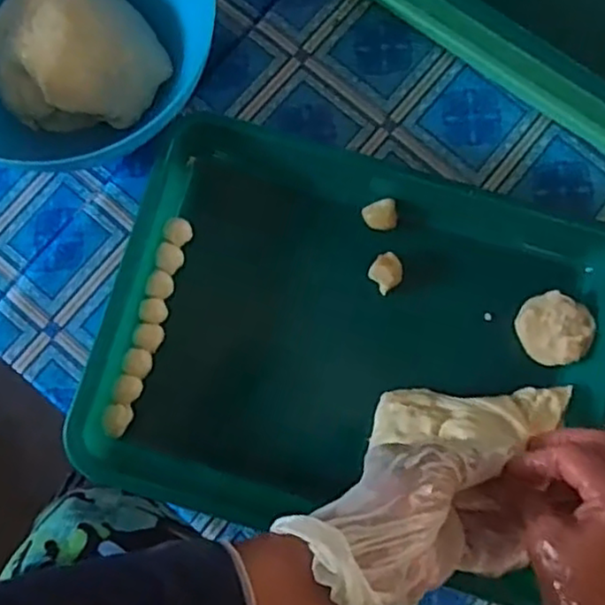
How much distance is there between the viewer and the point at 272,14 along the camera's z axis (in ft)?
1.79

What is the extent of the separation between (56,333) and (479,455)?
1.043ft

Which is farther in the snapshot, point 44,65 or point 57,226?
point 57,226

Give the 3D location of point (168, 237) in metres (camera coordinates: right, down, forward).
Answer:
(-0.103, -0.051, 0.498)

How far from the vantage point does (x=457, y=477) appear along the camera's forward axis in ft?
1.33

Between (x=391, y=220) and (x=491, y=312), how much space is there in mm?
105

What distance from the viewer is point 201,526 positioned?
0.50 m

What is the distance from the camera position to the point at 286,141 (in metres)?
0.52

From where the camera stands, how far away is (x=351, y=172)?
539 mm

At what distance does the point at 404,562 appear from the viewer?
0.36 metres

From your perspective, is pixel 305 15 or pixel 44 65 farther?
pixel 305 15

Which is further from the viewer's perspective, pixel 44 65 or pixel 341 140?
pixel 341 140

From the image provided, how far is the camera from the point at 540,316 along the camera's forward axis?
20.08 inches

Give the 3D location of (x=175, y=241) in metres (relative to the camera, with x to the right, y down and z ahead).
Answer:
(-0.099, -0.048, 0.502)

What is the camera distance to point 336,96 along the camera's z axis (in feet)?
1.78

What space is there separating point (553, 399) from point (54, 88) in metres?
0.44

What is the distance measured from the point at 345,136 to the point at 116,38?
20.0 centimetres

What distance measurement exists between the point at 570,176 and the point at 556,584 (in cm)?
32.2

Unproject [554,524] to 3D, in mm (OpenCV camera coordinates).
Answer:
(131, 115, 371)

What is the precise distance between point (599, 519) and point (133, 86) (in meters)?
0.43

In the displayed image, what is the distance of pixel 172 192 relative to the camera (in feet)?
1.63
